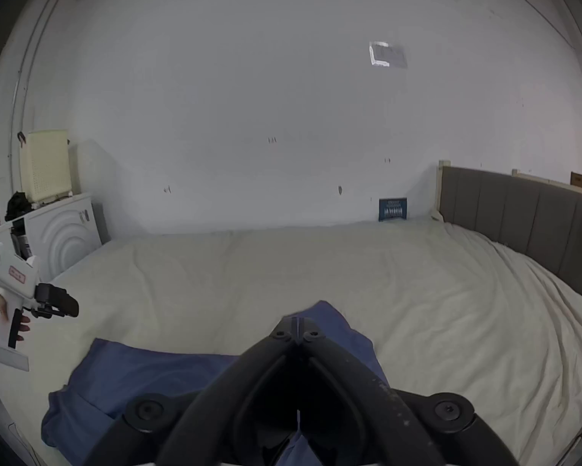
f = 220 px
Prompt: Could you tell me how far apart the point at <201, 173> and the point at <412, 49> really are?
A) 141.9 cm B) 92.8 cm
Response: A

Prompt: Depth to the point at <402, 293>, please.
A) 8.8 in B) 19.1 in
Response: B

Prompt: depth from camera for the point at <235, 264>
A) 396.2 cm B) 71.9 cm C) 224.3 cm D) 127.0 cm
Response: B

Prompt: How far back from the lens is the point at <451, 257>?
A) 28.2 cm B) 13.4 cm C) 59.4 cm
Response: C

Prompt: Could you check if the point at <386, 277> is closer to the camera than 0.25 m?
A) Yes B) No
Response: B

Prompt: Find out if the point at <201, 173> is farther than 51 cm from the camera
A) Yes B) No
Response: A

